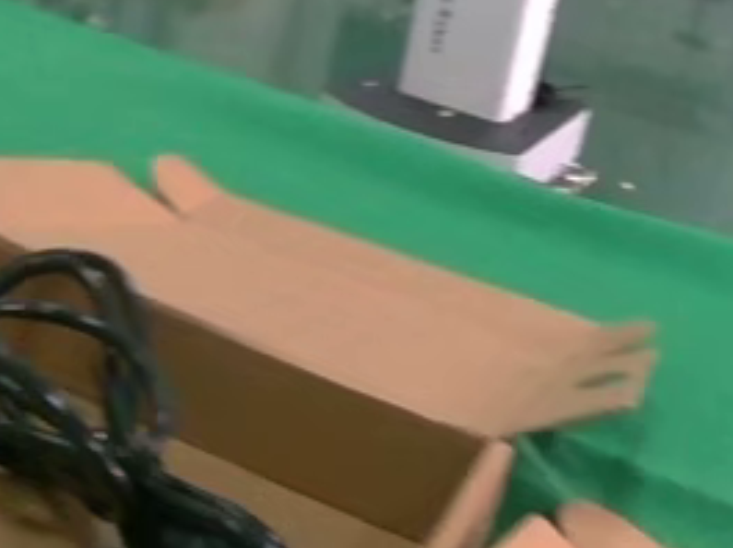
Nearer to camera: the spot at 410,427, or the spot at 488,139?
The spot at 410,427
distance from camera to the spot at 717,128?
About 3750 mm
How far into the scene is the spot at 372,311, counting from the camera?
About 554 mm
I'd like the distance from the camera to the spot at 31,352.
About 457 mm
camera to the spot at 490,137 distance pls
About 2459 mm
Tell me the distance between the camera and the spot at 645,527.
About 438 mm
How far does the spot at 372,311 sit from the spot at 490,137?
About 1954 mm
